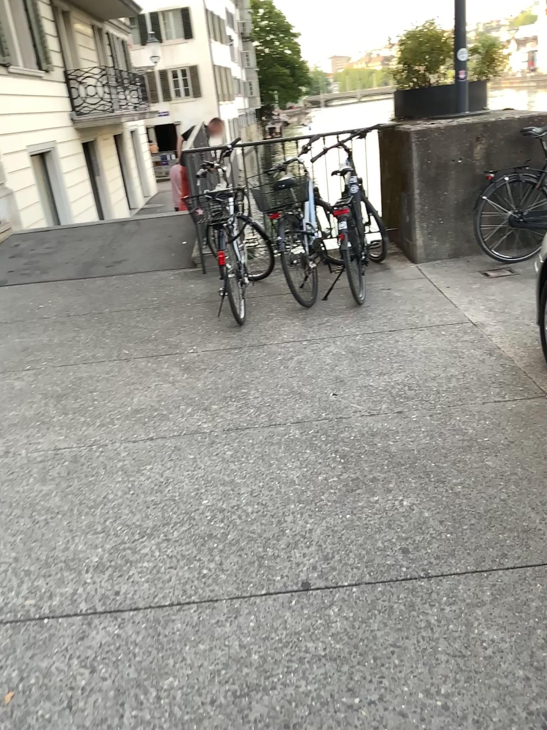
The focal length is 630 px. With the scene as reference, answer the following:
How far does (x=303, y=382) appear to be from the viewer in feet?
11.4

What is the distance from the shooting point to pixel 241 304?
4.53 m

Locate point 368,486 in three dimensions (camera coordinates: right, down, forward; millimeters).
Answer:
(377, 479, 2512)

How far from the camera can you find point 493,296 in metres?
4.49

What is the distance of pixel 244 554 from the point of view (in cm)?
221

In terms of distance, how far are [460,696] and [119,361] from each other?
299 centimetres

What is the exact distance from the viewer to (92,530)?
7.90 feet

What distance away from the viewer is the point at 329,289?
16.2ft

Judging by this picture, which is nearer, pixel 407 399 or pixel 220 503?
pixel 220 503

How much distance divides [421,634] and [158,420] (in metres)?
1.81

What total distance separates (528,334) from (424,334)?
23.7 inches

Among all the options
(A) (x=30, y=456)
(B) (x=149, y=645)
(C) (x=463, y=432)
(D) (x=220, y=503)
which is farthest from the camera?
(A) (x=30, y=456)

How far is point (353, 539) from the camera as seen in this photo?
2.22 meters

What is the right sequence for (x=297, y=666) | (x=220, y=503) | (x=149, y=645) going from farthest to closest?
(x=220, y=503)
(x=149, y=645)
(x=297, y=666)

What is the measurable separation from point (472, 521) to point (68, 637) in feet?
4.57

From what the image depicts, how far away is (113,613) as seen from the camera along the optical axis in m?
2.00

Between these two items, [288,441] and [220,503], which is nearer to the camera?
[220,503]

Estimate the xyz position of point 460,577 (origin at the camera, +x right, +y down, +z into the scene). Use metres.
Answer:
(0.59, 0.67, 2.00)

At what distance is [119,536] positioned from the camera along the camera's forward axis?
92.9 inches

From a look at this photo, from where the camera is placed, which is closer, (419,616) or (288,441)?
(419,616)

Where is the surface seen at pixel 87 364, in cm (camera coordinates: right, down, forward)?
(-120, -1, 408)

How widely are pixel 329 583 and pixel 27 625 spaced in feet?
3.15

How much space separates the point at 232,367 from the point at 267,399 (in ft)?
1.78
